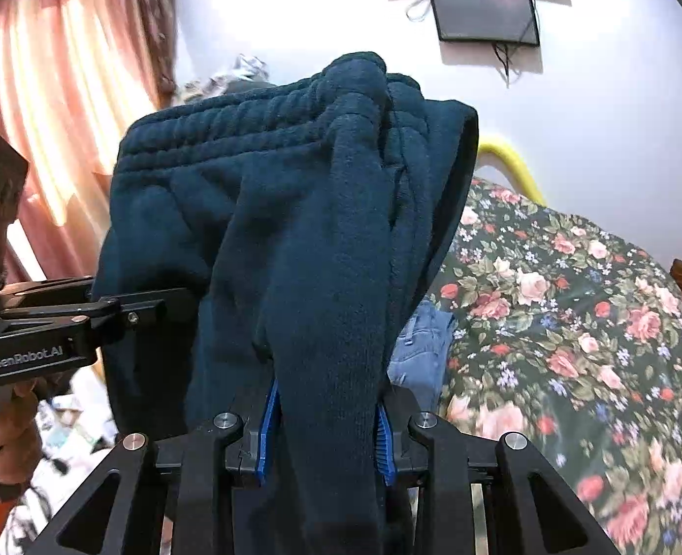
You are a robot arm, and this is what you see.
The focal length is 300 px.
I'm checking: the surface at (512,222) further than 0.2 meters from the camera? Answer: yes
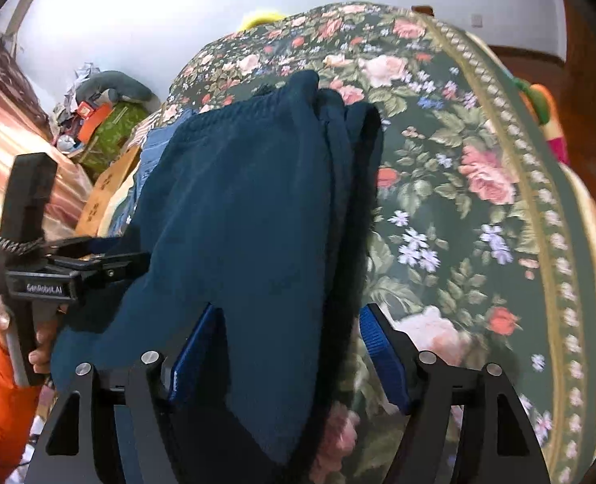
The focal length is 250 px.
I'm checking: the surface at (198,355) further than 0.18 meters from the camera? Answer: no
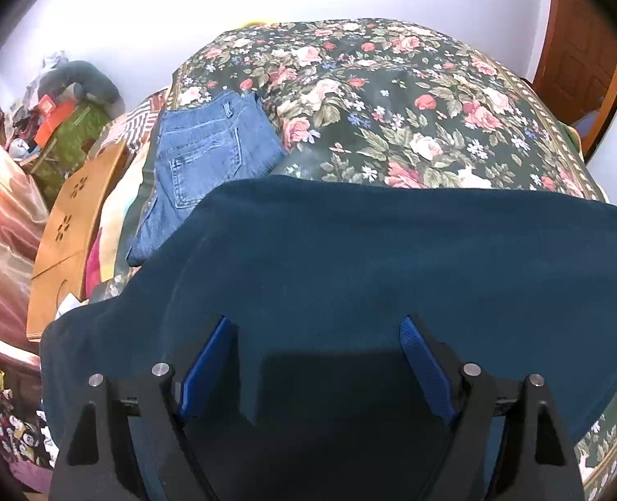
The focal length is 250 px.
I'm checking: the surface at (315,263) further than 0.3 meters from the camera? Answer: no
